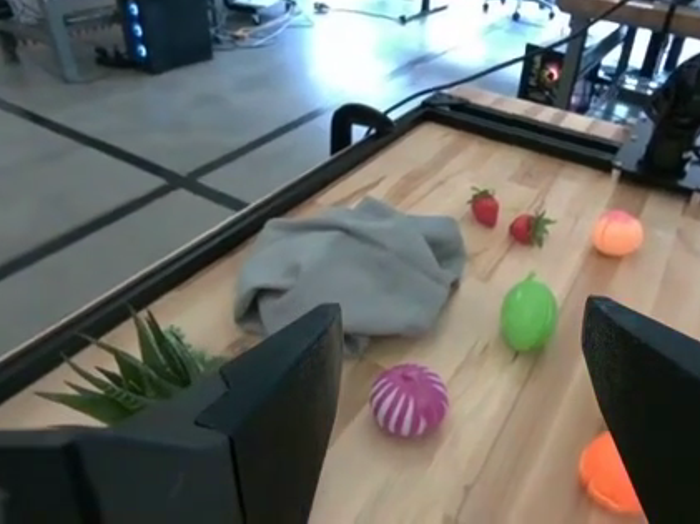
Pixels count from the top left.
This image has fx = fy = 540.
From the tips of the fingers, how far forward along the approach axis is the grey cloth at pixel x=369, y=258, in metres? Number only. 0.348
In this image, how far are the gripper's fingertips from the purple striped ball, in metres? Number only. 0.284
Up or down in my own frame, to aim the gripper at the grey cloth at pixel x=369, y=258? down
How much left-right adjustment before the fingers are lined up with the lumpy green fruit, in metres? 0.089 to the right
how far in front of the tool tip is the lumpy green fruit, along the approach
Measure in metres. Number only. 0.315
